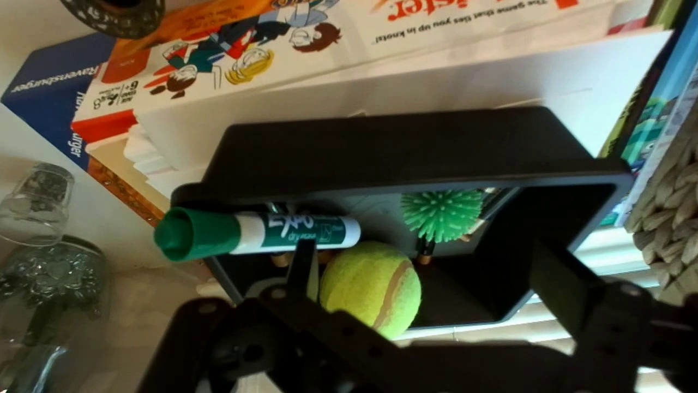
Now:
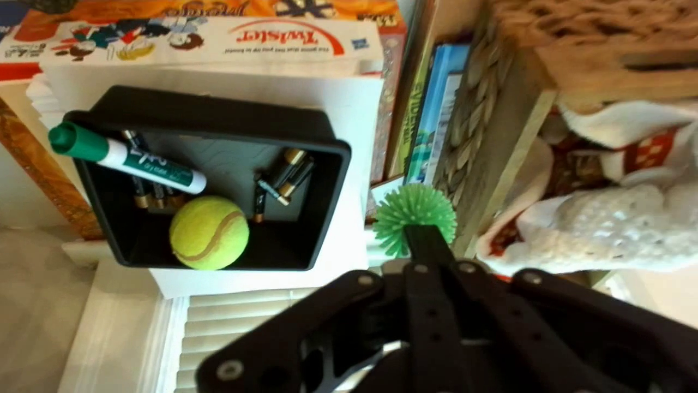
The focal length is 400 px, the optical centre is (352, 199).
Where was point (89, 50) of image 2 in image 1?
[190, 78]
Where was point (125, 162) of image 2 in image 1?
[264, 243]
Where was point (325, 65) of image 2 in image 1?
[551, 28]
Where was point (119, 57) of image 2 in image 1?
[230, 80]
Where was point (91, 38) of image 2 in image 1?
[191, 61]
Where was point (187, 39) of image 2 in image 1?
[316, 34]
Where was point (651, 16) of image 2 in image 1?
out of view
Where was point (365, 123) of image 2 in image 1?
[609, 110]
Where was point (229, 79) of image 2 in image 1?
[393, 84]
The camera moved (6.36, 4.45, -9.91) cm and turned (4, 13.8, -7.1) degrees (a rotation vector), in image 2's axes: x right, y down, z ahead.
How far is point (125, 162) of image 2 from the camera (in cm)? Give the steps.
Same point in image 1: (264, 243)
Lens distortion: small
Corrected for the turn = (264, 243) rotated by (-4, -13.8, 7.1) degrees = (147, 258)
Shift in y = 258 - 162 = 96 px
Pixels from centre = 258 - 199 = 59 px
Depth = (focal length * move down - pixels from centre * move ahead) / shift = (400 * 4.45 - 59 * (-9.91)) / 96 = (1780 - (-584.69)) / 96 = 2364.69 / 96 = 24.6 cm
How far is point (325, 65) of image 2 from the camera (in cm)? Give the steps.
Same point in image 1: (551, 28)
Lens distortion: small
Corrected for the turn = (551, 28) rotated by (-4, -13.8, 7.1) degrees = (454, 90)
Shift in x = 454 - 325 = 129 px
Pixels from centre = 454 - 352 = 102 px
Depth = (focal length * move right - pixels from centre * move ahead) / shift = (400 * 6.36 - 102 * (-9.91)) / 129 = (2544 - (-1010.82)) / 129 = 3554.82 / 129 = 27.6 cm
